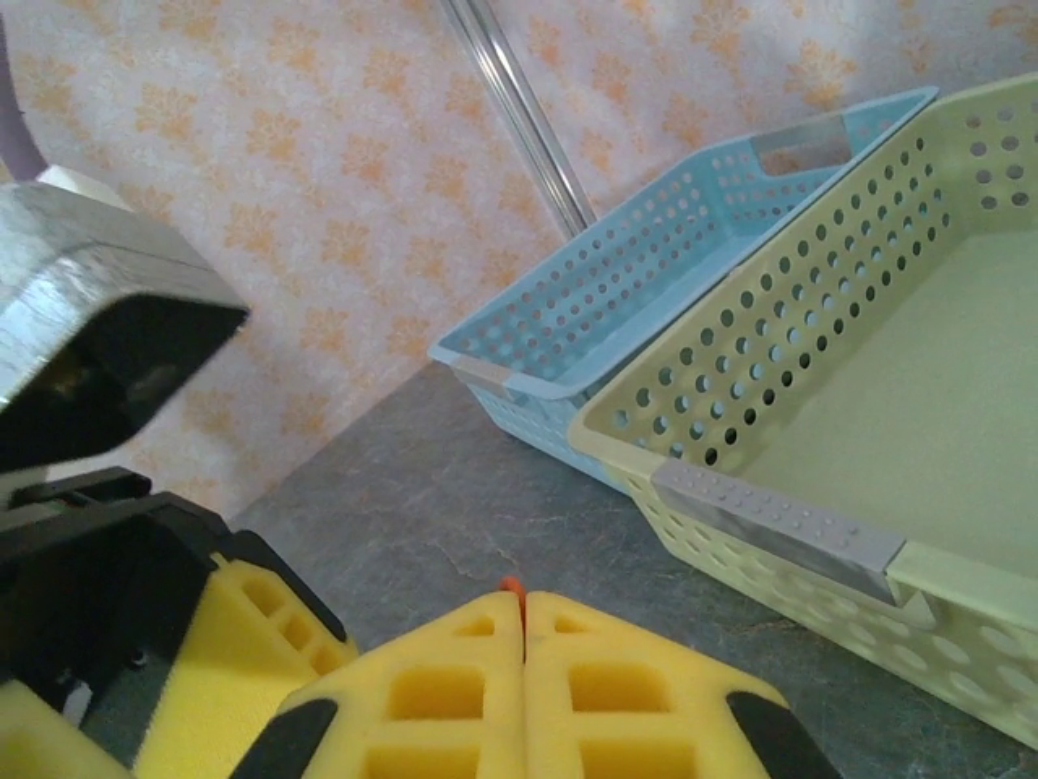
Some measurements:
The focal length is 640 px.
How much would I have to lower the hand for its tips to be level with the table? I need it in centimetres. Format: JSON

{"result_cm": 14.1}

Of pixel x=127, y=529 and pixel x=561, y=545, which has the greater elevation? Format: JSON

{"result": "pixel x=127, y=529"}

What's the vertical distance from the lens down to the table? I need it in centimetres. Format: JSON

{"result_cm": 20.5}

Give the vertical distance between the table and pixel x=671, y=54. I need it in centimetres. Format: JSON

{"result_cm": 15.4}

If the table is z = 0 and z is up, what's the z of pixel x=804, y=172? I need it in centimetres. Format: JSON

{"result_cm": 5.0}

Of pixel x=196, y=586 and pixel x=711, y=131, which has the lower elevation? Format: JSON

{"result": "pixel x=711, y=131"}

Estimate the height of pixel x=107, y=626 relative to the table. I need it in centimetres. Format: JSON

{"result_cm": 16.1}

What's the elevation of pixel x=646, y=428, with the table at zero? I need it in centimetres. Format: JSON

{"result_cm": 5.8}

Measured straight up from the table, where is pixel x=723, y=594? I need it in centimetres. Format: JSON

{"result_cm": 0.0}

